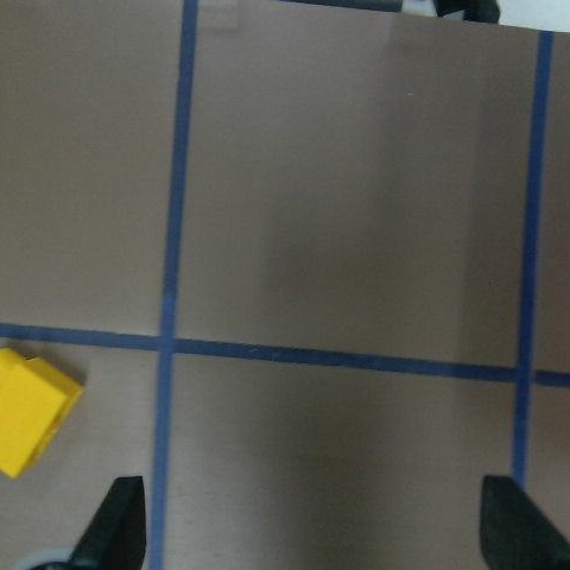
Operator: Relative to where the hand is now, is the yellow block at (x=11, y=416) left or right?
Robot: Left.
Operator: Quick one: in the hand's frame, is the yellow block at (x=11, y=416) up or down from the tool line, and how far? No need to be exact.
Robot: 4 centimeters down.
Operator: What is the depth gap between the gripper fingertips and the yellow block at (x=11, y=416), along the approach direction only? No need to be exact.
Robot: 17 centimeters.
